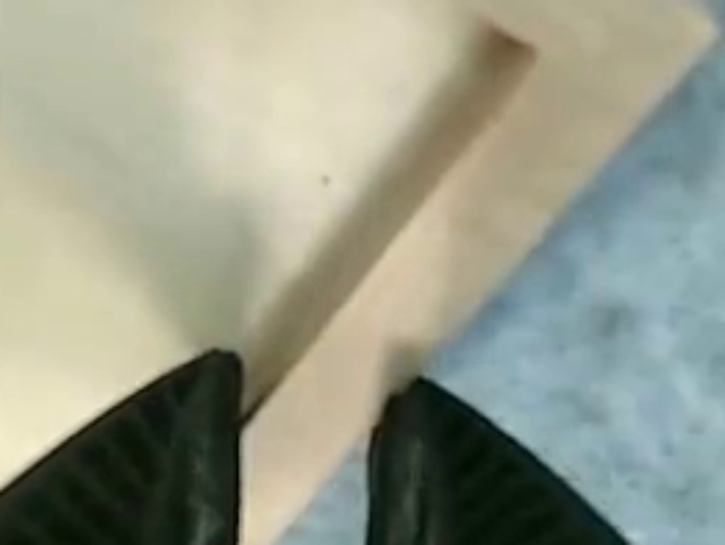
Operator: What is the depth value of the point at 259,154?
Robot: I'd say 114 millimetres.
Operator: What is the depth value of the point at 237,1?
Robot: I'd say 104 millimetres.
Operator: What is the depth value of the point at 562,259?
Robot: I'd say 116 millimetres.
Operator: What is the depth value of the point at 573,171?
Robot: I'd say 108 millimetres.
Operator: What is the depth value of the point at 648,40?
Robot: I'd say 99 millimetres.
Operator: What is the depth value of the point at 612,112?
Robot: I'd say 104 millimetres.
